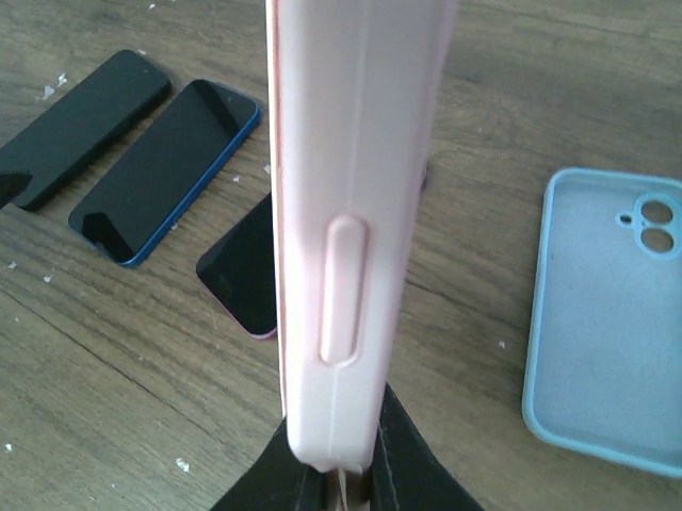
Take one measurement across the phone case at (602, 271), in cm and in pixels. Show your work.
True size ≈ 15.4 cm
Endpoints: (602, 171), (602, 458)
Size in pixels = 458 - 171 = 287 px
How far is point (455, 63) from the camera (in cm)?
30.1
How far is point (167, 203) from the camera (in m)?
0.277
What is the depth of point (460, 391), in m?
0.212
